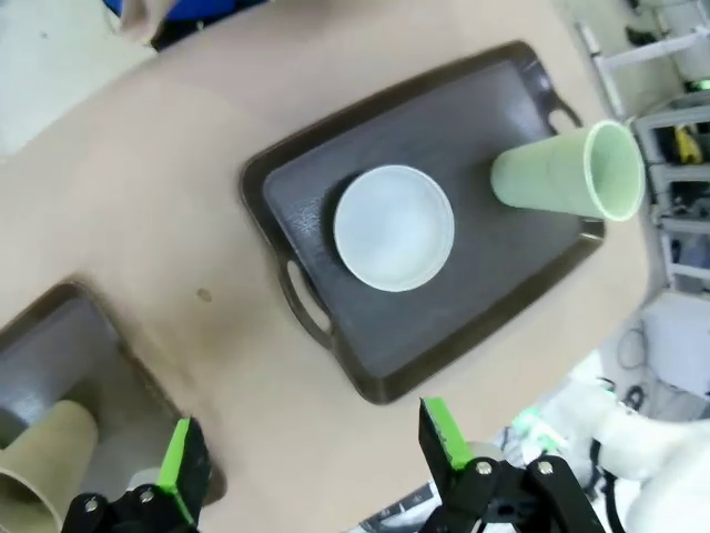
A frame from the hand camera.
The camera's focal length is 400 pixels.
What's the white bowl's width (millimetres)? Answer in JSON.
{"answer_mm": 114}
What's the distance from my viewpoint to the white bowl (millimetres)? Answer in JSON.
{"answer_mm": 390}
Pick the nearer of the dark tray near (x=442, y=122) and the tan cup near (x=42, y=465). Answer in JSON.
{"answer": "tan cup"}
What's the as-the-crow-flies distance from the dark tray near (x=442, y=122) to the white bowl near (x=393, y=213) (millimetres)? Answer in JSON.
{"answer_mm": 123}
